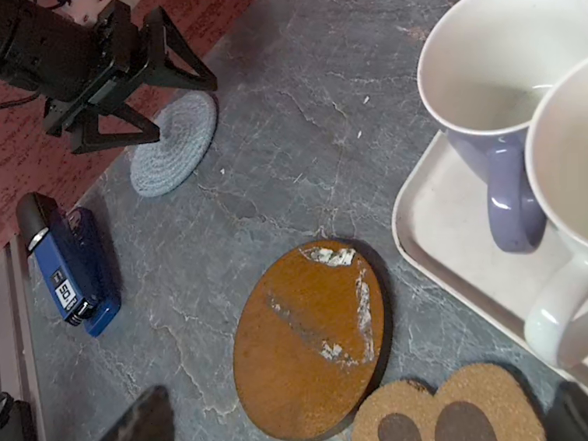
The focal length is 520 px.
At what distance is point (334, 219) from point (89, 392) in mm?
235

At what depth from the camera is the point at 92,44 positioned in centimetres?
40.1

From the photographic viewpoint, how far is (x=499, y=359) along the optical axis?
0.891ft

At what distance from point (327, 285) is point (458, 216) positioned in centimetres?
9.0

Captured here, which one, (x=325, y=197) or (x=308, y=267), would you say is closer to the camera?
(x=308, y=267)

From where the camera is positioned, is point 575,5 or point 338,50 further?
point 338,50

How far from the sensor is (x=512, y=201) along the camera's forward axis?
0.216m

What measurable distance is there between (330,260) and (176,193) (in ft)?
0.663

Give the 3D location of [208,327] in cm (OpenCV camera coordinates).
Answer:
(-5.8, 6.7, 40.3)

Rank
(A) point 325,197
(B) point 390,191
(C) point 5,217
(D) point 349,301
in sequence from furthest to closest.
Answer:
(C) point 5,217 > (A) point 325,197 > (B) point 390,191 > (D) point 349,301

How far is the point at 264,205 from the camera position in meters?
0.418

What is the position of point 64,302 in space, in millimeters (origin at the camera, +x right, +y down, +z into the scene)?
(-179, 56, 459)

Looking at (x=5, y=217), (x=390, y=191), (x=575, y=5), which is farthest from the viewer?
(x=5, y=217)

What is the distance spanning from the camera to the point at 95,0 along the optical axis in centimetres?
44.5

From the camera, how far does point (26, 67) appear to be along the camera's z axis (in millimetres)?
376

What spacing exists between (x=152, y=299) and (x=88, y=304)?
0.165 ft

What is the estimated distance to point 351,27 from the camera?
0.441m

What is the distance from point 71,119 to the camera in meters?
0.428

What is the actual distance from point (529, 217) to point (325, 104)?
234mm

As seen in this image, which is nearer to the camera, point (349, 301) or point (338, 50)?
point (349, 301)

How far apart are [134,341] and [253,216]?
12.9cm

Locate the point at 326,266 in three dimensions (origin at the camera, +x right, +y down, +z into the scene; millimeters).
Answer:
(22, 25, 345)

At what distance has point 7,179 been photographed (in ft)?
1.989
